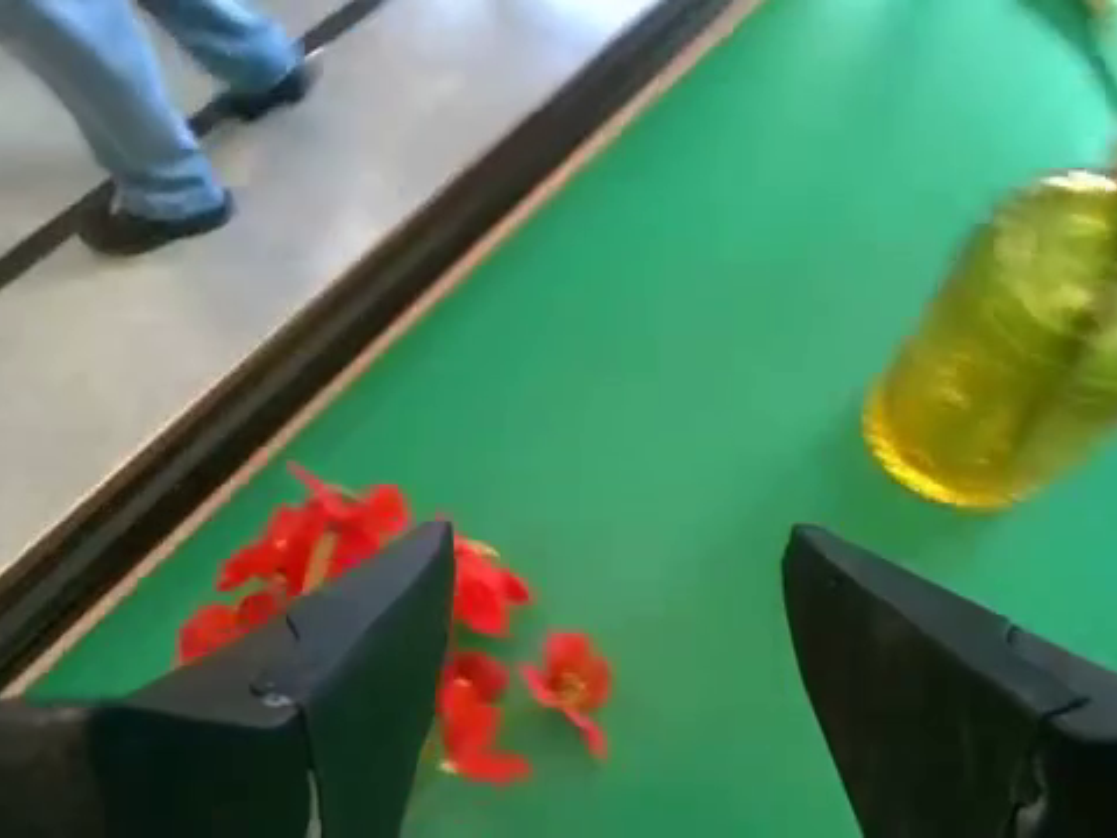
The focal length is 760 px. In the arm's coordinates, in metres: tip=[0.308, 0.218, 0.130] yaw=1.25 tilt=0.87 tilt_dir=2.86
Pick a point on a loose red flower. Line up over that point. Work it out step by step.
Loose red flower: at (568, 676)
Where the gripper would land: (613, 718)
Gap right in the picture ≈ -0.015 m
Gap up in the picture ≈ 0.013 m
Picture right, in the arm's axes = (cos(yaw), sin(yaw)) = (cos(1.25), sin(1.25)) = (0.315, 0.949)
Picture up, in the arm's axes = (-sin(yaw), cos(yaw)) = (-0.949, 0.315)
Move = gap right × picture right + gap up × picture up = -0.015 × (0.315, 0.949) + 0.013 × (-0.949, 0.315) = (-0.017, -0.010) m
New position = tip + move = (0.308, 0.218) + (-0.017, -0.010) = (0.291, 0.208) m
Length of the move = √((-0.017)² + (-0.010)²) = 0.01972 m
Lined up before moving (within 0.02 m)? 0.01972 < 0.02, so yes
